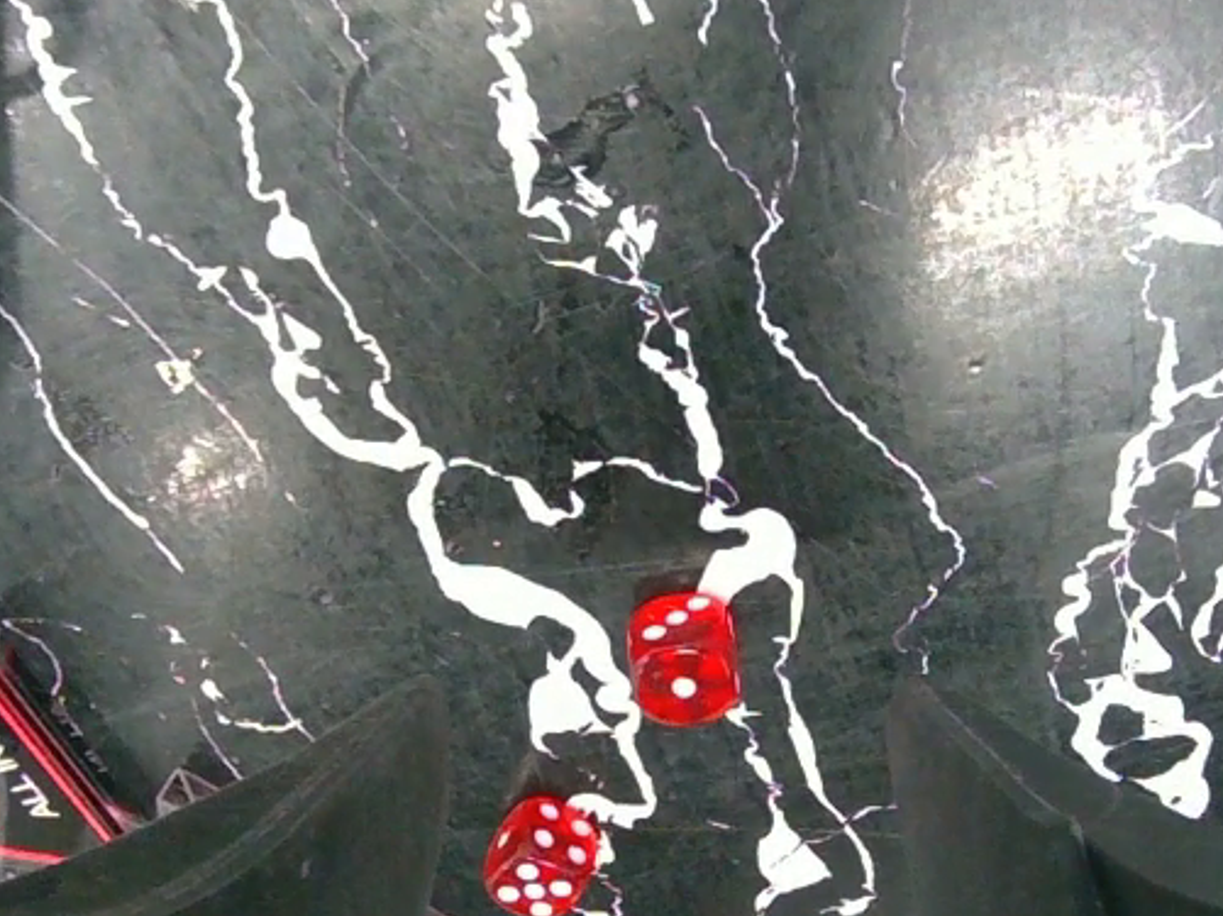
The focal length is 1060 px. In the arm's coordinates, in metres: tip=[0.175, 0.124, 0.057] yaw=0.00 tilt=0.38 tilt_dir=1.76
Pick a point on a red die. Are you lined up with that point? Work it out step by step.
Red die: pixel (679, 636)
Spot straight below the gripper: (689, 545)
Offset right in the image ≈ -0.001 m
Offset up in the image ≈ -0.011 m
Image right, in the arm's axes = (cos(yaw), sin(yaw)) = (cos(0.00), sin(0.00)) = (1.000, 0.000)
Image up, in the arm's axes = (-sin(yaw), cos(yaw)) = (0.000, 1.000)
Move = offset right × image right + offset up × image up = -0.001 × (1.000, 0.000) + (-0.011) × (0.000, 1.000) = (-0.001, -0.011) m
Target = tip + move = (0.175, 0.124) + (-0.001, -0.011) = (0.174, 0.113) m
Distance to move = √((-0.001)² + (-0.011)²) = 0.011 m
Lined up (within 0.02 m)? 0.011 < 0.02, so yes
